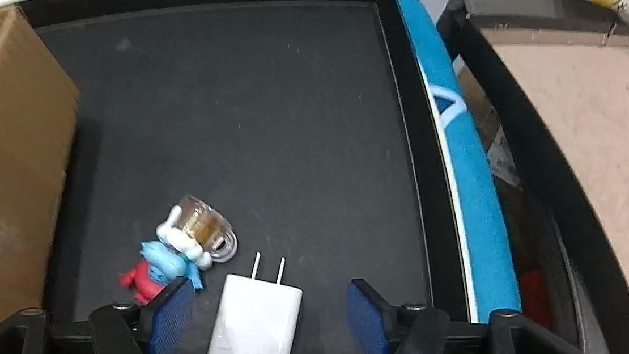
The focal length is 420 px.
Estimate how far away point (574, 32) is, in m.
0.342
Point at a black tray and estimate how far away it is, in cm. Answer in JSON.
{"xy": [234, 83], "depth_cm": 26.8}
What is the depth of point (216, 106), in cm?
26.1
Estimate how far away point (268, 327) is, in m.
0.187
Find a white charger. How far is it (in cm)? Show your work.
Pixel: (257, 336)
Edge pixels: (218, 308), (296, 325)
Apparent span = sqrt((296 - 218)^2 + (325 - 308)^2) = 80 px
Physical span: about 3.8 cm
Distance = focal length * physical span / apparent span = 420 * 3.8 / 80 = 19.9 cm
